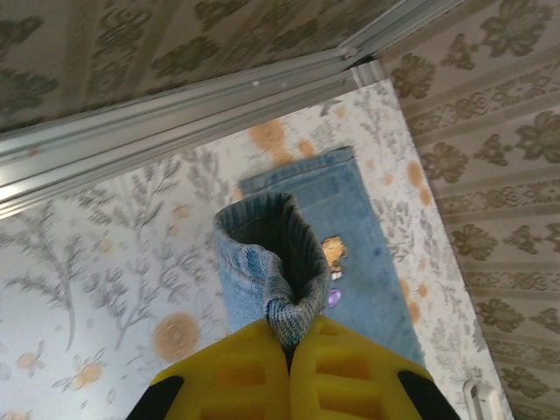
From this vantage point, how far off is pixel (122,18), in mm?
202 mm.
What's the straight distance from pixel (121,180) over to pixel (424,354), in mm?
454 mm.
So how far is pixel (147,315) from pixel (122,18), in mm?
215 mm.
Please give distance of pixel (89,86) from pixel (483,403). Measure in mm.
641 mm.
What's the distance to pixel (89,86) from the camera position, in mm?
266 mm.
I wonder if pixel (424,354) is further away from the camera than pixel (147,315).
Yes.
How far into the scene is pixel (121,180), counting from the camera, in mm?
278 mm.
